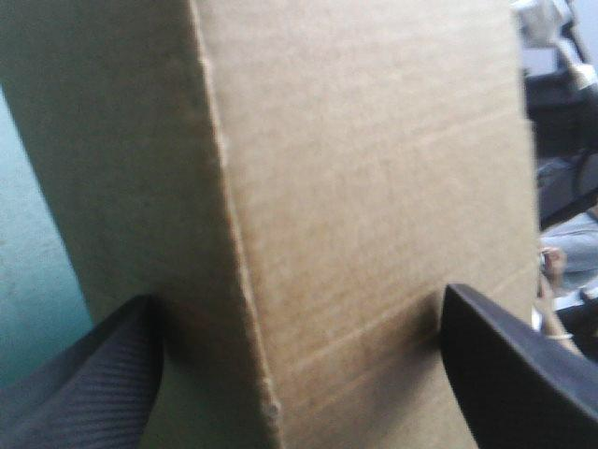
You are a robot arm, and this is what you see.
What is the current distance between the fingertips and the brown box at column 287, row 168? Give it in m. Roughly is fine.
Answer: 0.05m
